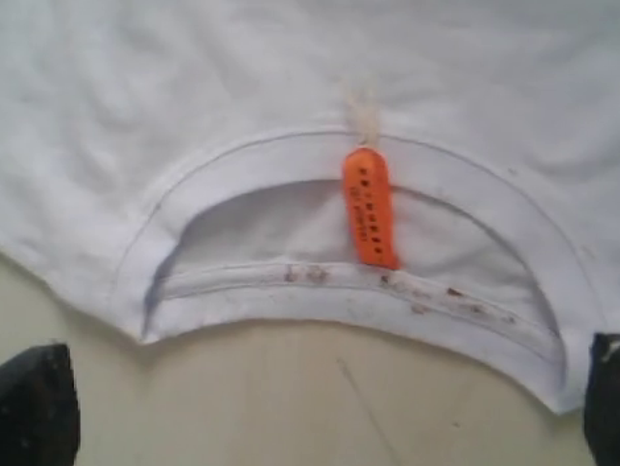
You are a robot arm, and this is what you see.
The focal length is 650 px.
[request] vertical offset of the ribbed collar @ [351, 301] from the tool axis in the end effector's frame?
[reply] 5.5 cm down
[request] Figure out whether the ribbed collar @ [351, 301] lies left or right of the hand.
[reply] Right
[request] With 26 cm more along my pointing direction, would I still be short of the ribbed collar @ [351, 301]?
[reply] No
